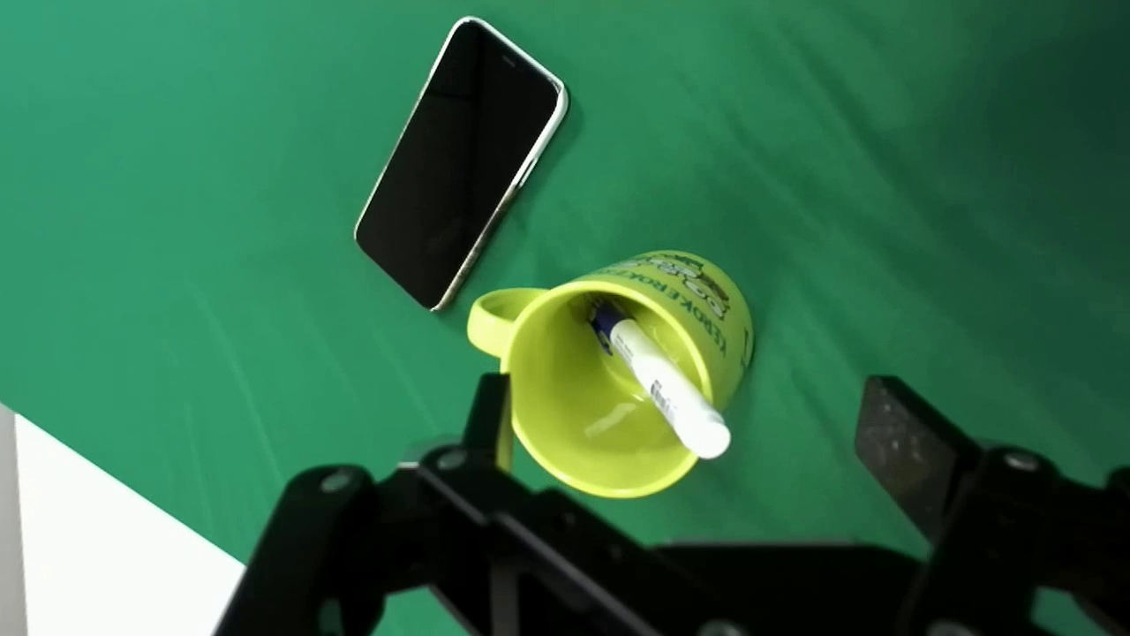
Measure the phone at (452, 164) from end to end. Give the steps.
Physical span ≈ 14.8 cm
Opposite edges: (388, 274), (521, 49)
Span in pixels = √((521 - 388)² + (274 - 49)²) = 261 px
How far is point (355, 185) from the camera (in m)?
0.387
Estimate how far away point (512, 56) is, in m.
0.321
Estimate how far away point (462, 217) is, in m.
0.353
